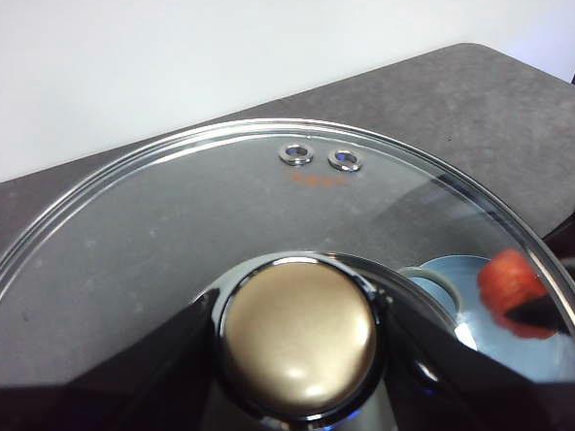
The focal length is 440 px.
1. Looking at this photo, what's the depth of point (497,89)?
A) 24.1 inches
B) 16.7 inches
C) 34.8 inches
C)
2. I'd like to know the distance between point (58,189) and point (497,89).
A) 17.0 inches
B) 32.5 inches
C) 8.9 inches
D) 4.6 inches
B)
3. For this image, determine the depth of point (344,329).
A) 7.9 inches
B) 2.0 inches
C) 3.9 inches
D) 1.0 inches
C)
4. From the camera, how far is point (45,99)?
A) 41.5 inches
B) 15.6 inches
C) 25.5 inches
C)
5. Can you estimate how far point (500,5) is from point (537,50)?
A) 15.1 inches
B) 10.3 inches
B)
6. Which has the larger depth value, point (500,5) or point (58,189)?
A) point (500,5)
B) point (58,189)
A)
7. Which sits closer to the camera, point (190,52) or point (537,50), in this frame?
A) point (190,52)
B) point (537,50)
A)
